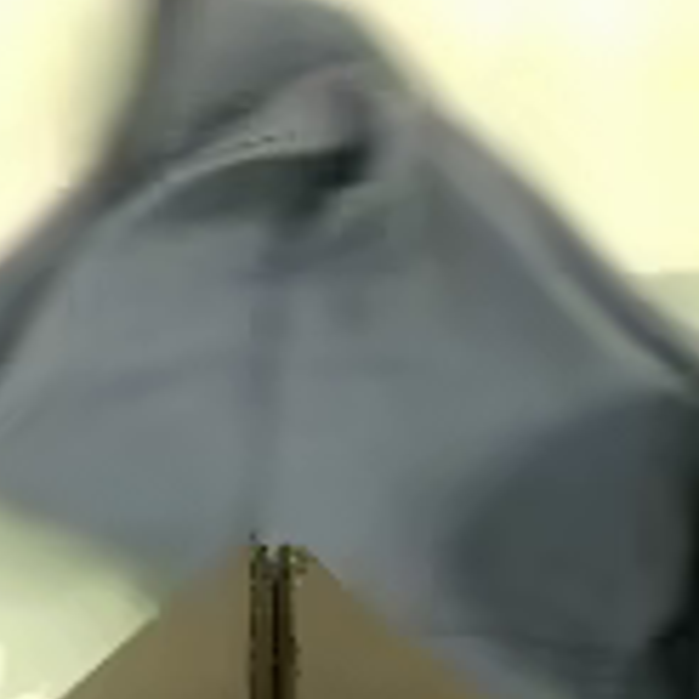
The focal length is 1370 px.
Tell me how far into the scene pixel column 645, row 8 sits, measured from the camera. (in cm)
About 48.3 centimeters
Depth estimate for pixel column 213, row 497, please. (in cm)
About 37.9 centimeters
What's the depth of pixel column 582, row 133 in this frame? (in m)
About 0.465 meters
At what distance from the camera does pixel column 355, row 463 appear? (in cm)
About 41.4 centimeters
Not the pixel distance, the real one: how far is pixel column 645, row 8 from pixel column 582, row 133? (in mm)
About 55 millimeters
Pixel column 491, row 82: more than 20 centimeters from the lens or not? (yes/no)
Yes
